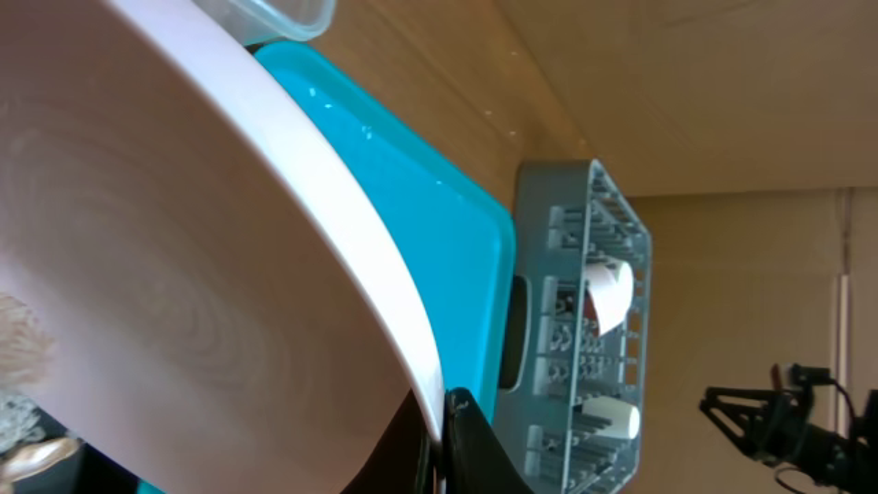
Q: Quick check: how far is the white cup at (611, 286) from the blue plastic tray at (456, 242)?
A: distance from the white cup at (611, 286) to the blue plastic tray at (456, 242) is roughly 29.0 cm
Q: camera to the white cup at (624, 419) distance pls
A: The white cup at (624, 419) sits 73.6 cm from the camera.
